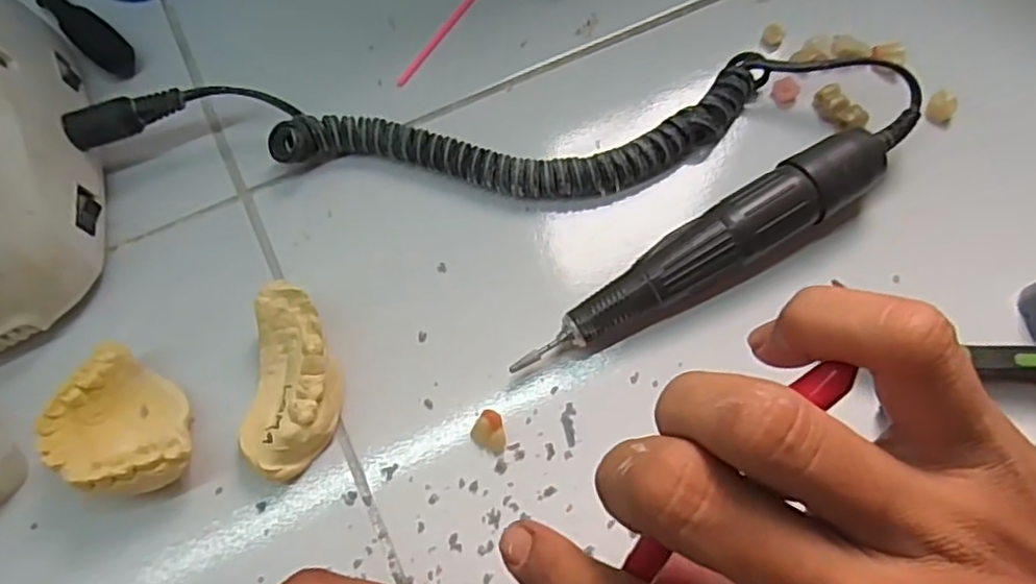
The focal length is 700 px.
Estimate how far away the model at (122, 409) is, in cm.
25.6
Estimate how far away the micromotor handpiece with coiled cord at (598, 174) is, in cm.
28.8
